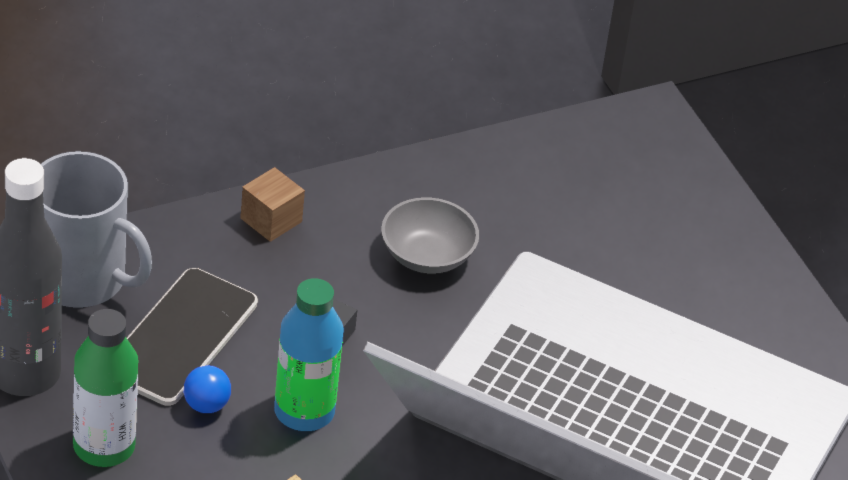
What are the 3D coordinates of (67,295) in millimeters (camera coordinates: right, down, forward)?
(-307, 48, 2632)

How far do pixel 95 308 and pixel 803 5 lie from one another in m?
1.590

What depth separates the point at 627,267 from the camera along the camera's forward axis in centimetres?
273.7

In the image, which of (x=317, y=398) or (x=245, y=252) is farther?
(x=245, y=252)

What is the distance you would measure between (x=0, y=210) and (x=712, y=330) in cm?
129.3

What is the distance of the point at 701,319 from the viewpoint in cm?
269.9

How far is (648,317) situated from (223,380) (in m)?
0.389

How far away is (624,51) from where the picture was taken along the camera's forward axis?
389.6cm

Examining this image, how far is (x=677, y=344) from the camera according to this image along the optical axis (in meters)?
2.658

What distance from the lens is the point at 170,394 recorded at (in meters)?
2.568

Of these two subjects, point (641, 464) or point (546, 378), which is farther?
point (546, 378)

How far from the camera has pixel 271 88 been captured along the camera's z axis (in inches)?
153.95

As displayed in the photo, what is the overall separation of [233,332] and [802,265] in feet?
1.720

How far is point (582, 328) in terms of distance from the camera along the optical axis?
2.661 m

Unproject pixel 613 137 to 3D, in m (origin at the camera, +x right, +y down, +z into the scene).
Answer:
(0.177, -0.096, 2.859)

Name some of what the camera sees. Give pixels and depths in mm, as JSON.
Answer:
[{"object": "laptop", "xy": [617, 388], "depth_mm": 2614}, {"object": "bottle", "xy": [28, 286], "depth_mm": 2472}]

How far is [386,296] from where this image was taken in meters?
2.684
